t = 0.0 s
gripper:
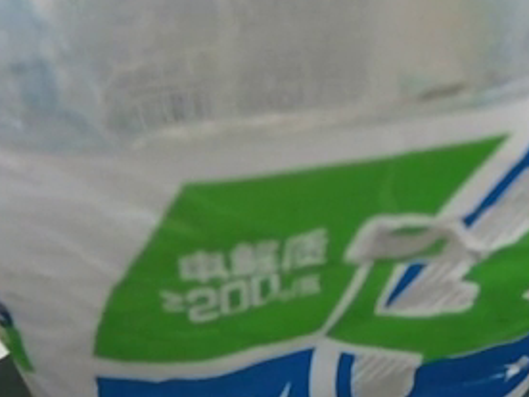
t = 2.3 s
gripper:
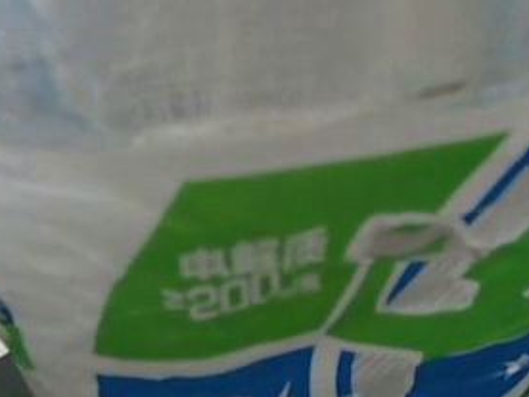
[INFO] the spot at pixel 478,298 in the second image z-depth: 2in
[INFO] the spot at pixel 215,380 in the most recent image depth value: 2in
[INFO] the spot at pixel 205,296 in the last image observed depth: 2in
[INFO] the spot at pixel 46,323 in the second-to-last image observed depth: 2in
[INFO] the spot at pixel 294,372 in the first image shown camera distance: 2in
